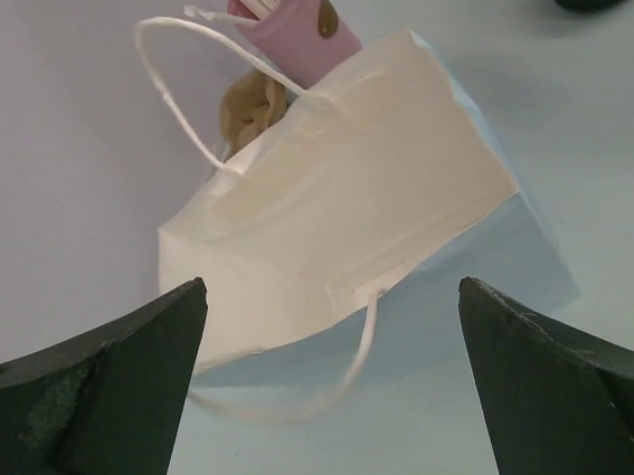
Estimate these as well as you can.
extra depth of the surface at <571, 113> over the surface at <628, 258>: 6 cm
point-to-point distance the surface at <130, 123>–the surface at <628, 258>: 62 cm
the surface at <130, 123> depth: 63 cm
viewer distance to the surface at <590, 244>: 38 cm
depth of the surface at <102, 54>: 58 cm
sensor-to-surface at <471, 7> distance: 52 cm
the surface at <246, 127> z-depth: 60 cm
